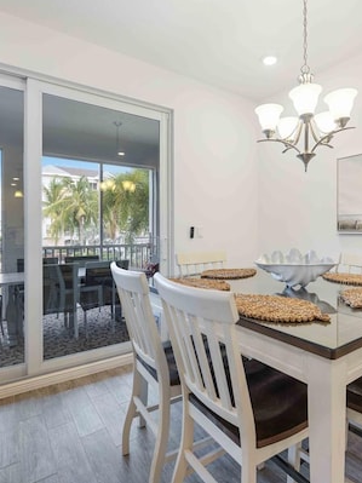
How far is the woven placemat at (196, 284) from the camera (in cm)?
171.6
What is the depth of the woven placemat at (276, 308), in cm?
121.7
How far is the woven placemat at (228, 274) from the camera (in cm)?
204.3
